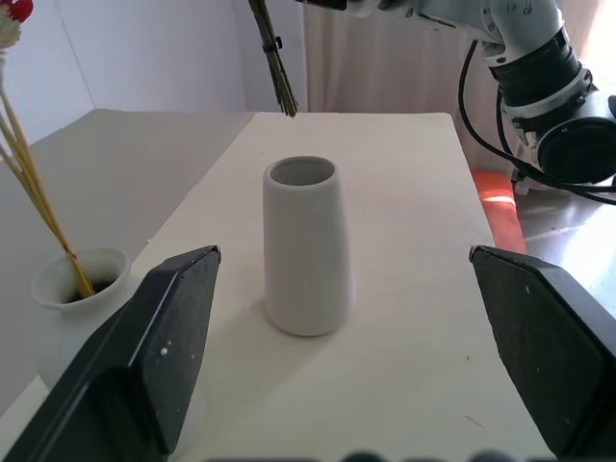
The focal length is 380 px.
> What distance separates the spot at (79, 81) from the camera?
About 83.4 cm
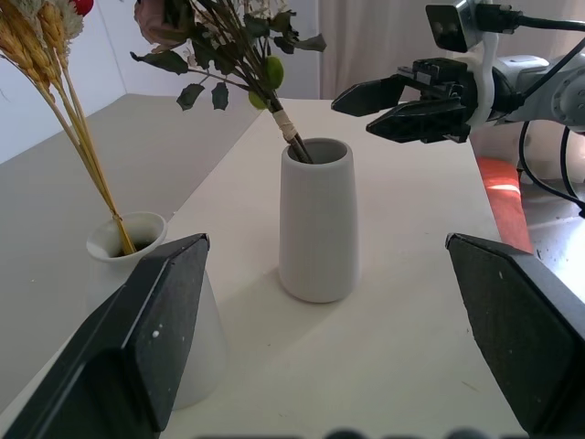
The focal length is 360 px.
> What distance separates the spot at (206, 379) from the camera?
About 26.9 cm
